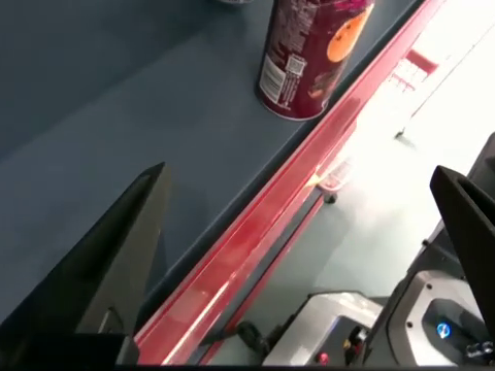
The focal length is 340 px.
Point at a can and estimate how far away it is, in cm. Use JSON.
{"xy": [316, 26], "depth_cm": 22.3}
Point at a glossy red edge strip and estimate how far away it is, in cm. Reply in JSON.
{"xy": [171, 334], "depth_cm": 20.8}
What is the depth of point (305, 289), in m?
1.20
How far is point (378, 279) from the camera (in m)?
1.30
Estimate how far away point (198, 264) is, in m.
0.21
